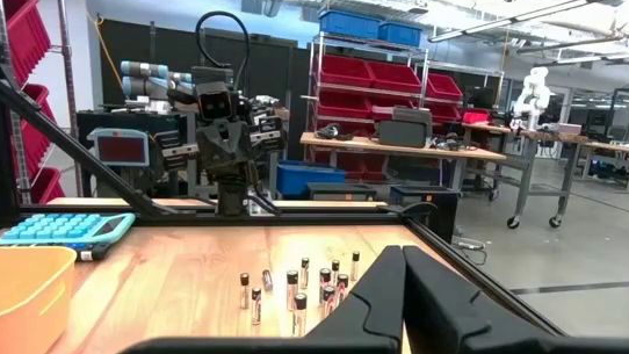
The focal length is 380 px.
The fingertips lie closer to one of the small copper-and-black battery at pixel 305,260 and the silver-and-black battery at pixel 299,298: the silver-and-black battery.
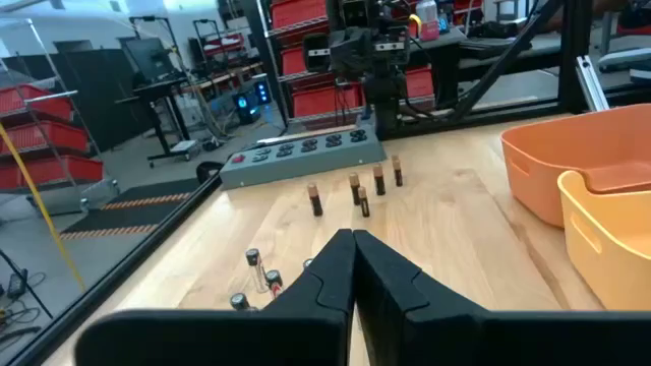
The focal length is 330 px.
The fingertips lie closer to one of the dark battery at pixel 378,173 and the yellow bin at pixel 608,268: the yellow bin.
